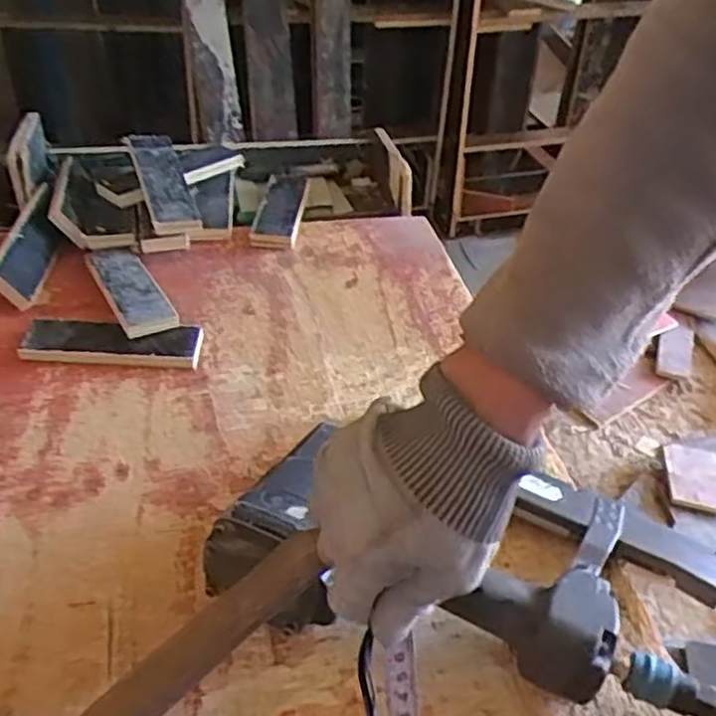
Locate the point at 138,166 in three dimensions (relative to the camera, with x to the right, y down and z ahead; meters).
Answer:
(-0.251, -0.220, 0.866)

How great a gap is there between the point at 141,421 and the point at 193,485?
0.088 metres

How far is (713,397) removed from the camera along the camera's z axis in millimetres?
1688

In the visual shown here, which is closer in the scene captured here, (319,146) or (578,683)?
(578,683)

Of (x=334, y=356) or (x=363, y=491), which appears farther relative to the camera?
(x=334, y=356)

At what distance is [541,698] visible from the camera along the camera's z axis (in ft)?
1.618

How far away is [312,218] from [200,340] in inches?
10.79

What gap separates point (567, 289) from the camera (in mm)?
347

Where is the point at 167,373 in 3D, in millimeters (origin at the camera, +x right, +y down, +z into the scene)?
(-175, 14, 693)

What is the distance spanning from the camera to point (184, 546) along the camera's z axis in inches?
22.08

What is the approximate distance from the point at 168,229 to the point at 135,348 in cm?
16.4

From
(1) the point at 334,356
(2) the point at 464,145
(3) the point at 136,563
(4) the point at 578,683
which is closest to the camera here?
(4) the point at 578,683

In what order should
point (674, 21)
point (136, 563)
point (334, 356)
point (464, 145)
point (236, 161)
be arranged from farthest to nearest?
point (464, 145)
point (236, 161)
point (334, 356)
point (136, 563)
point (674, 21)

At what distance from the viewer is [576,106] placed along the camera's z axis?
2032 mm

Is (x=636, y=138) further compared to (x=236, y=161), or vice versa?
(x=236, y=161)

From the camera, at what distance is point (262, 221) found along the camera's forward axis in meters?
0.916

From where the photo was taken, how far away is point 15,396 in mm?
662

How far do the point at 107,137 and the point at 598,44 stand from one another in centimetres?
131.5

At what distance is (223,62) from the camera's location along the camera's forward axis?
1.252 m

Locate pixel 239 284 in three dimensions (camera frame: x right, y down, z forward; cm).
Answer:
(-12.7, -7.8, 80.8)

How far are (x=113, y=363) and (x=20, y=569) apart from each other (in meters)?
0.212

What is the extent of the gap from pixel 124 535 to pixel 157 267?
1.151 ft

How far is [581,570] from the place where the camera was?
51.8 cm
